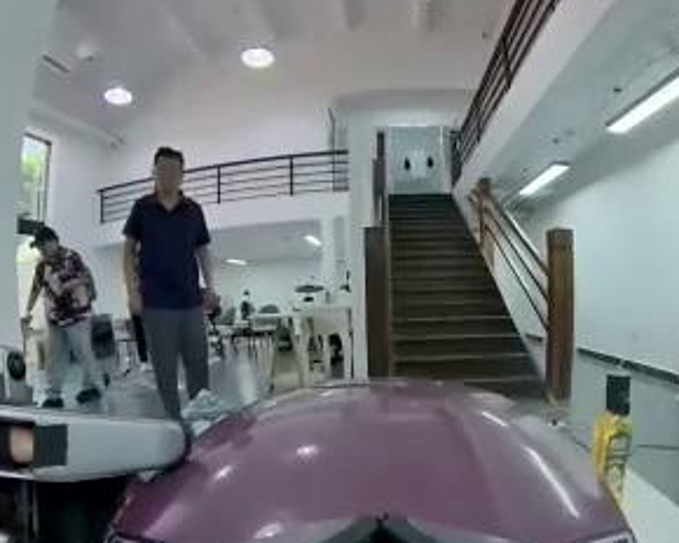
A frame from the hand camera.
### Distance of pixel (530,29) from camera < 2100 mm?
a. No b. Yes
a

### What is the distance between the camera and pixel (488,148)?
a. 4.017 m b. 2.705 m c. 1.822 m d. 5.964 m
a

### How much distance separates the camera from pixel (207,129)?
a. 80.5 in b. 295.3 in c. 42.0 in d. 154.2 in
b

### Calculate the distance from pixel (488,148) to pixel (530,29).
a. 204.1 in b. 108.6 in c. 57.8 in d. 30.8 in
c

